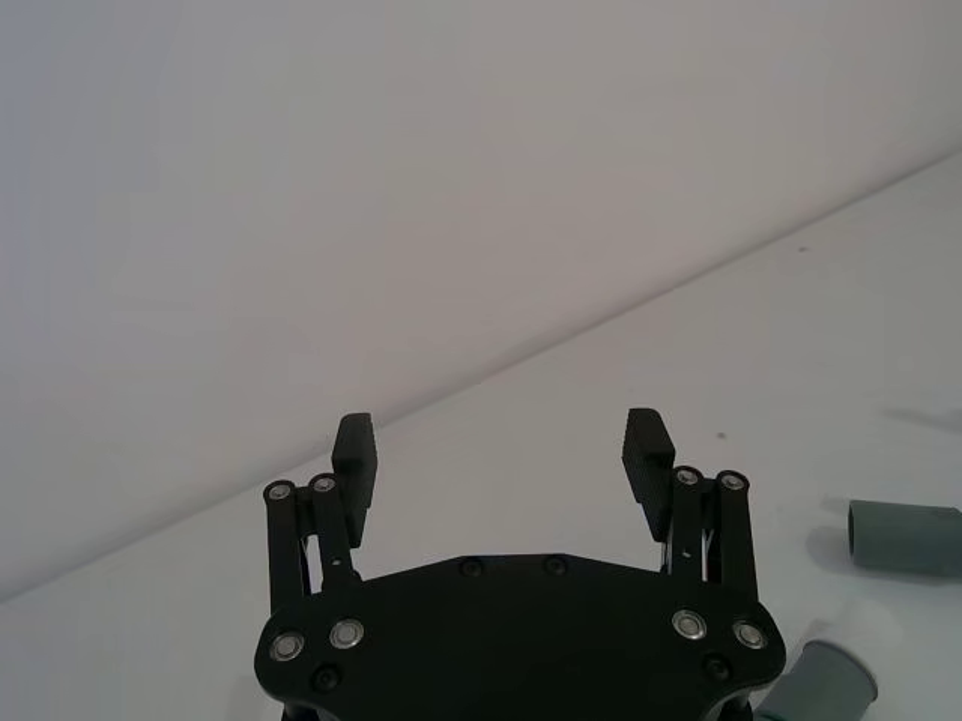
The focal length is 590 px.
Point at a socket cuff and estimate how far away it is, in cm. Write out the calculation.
Location: (902, 535)
Edge pixels: (902, 574), (908, 506)
Size in the image = √((908 − 902)² + (574 − 506)²) = 68 px
True size ≈ 2.7 cm
Depth = focal length × true size / size in the image = 590 × 2.7 / 68 = 23.4 cm
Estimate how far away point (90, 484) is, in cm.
28.5
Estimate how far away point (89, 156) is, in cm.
23.5
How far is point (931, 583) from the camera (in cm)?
23.1
